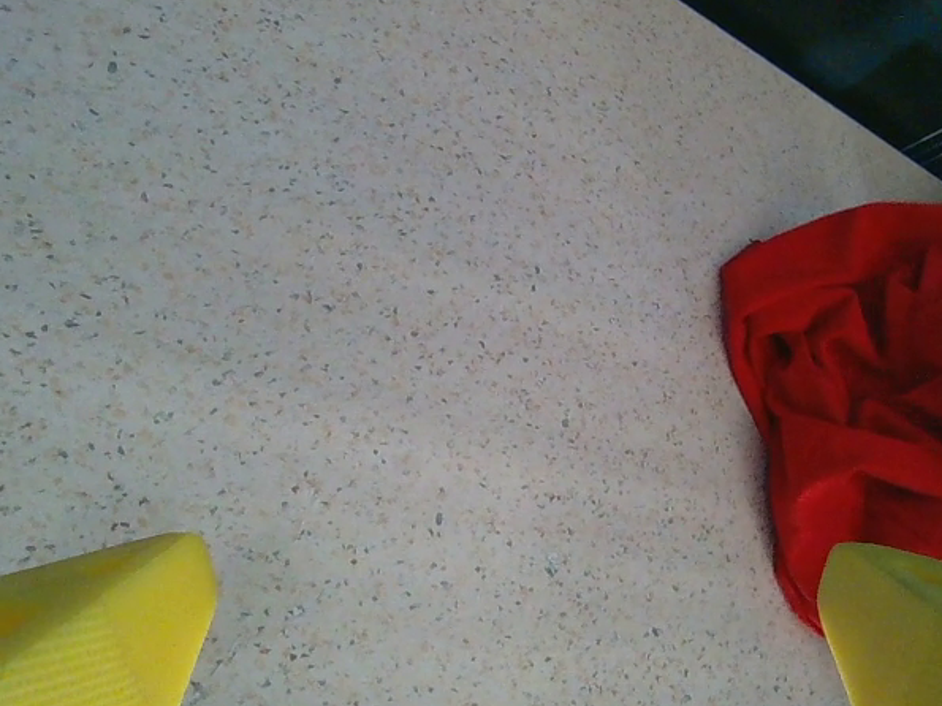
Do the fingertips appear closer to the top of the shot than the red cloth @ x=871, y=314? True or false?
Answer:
False.
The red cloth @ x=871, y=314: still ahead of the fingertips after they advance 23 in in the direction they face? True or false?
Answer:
False.
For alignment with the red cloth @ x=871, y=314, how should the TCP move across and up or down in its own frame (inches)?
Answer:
Go 9.0 in right and 3.5 in down.
